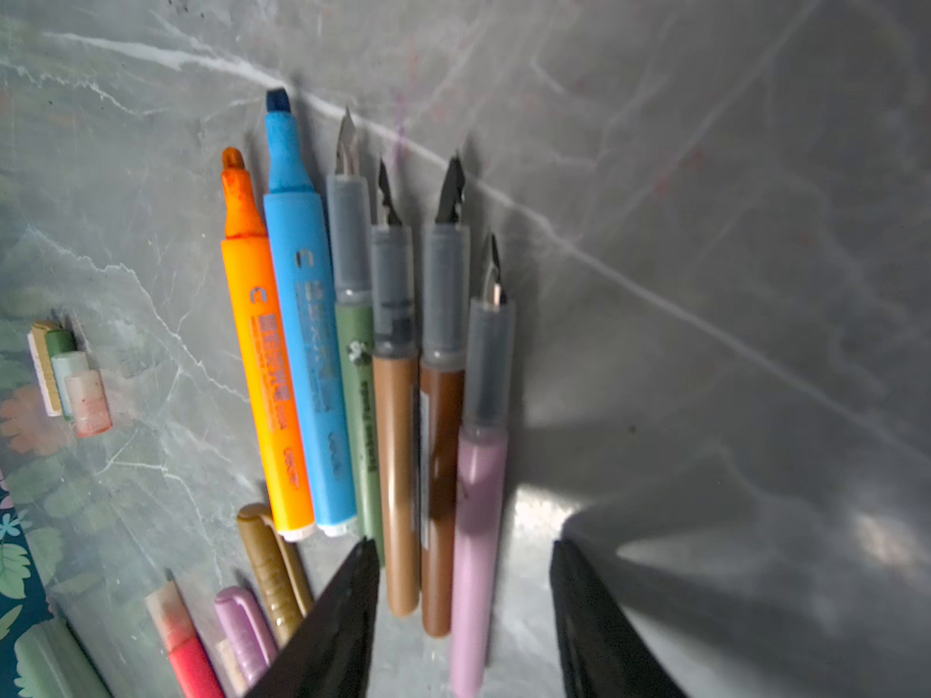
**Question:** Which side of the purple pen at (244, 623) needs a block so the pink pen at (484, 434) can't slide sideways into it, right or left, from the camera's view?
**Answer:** Right.

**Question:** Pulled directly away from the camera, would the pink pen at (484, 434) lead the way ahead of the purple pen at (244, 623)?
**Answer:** No.

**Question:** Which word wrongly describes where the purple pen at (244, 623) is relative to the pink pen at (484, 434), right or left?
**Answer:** Right.

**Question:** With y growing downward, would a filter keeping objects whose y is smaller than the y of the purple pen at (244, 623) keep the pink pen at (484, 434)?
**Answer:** Yes.

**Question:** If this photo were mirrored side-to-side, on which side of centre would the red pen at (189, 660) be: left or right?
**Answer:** Right.

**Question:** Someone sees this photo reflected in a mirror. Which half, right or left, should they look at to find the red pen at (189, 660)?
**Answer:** Right.

